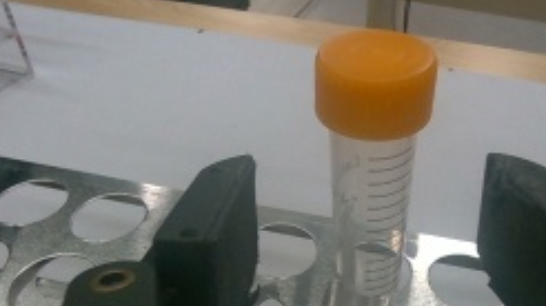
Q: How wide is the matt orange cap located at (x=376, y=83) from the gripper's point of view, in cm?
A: approximately 2.0 centimeters
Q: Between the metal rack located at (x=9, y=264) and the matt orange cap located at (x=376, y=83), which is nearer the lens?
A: the matt orange cap
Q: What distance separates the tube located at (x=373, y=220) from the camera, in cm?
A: approximately 9.7 centimeters
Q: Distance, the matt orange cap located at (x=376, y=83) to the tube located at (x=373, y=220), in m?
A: approximately 0.031 meters
